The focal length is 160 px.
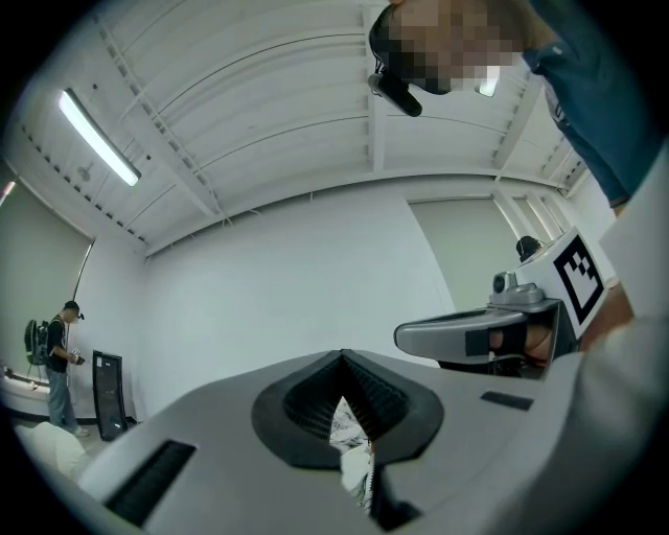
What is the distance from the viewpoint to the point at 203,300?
128.7 cm

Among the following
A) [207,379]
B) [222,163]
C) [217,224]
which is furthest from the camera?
[217,224]

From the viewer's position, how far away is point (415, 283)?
108.0 cm

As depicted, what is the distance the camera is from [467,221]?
1471mm

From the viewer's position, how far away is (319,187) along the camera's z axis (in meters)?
1.465

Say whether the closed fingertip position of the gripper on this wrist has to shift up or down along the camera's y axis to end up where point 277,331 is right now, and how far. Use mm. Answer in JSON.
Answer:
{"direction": "down", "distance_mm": 417}

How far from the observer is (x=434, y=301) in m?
1.007

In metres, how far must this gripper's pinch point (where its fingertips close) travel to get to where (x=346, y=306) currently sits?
1.005

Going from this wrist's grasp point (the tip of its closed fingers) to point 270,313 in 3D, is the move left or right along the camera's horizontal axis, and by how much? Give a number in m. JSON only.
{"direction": "left", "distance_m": 0.519}

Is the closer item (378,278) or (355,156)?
(378,278)

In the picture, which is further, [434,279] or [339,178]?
[339,178]

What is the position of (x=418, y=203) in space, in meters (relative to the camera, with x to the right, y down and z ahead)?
(0.952, -0.754, 1.623)

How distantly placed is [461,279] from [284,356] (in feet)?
5.373

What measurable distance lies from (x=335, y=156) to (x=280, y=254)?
3.559 feet

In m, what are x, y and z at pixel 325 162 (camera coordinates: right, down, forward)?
(-0.104, -1.060, 1.399)

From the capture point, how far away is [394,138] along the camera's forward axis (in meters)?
1.217

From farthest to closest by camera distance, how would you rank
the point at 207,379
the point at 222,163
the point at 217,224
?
the point at 217,224 > the point at 222,163 > the point at 207,379

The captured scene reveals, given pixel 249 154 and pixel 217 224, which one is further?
pixel 217 224

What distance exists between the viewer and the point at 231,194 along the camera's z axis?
1.492m

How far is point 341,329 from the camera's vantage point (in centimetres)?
102.8

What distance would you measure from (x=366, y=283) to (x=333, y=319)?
0.345 m

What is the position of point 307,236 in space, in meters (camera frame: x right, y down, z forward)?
(-0.252, -0.286, 1.383)

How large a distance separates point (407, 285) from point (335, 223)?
81.8 centimetres

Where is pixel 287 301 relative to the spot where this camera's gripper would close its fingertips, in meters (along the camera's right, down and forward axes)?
(-0.376, 0.200, 1.058)

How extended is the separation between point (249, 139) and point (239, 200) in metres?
0.660

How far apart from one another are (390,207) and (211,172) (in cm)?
181.3

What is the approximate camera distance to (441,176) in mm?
1489
